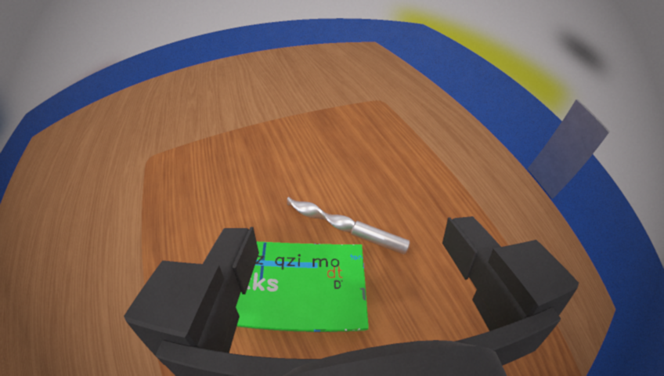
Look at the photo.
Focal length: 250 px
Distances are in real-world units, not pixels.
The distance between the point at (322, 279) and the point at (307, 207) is 2.5 inches.
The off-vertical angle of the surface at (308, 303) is 90°.
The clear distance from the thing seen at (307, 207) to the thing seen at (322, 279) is 0.3 inches.
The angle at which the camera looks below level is 51°.
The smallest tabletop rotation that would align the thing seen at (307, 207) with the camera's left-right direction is 22°.
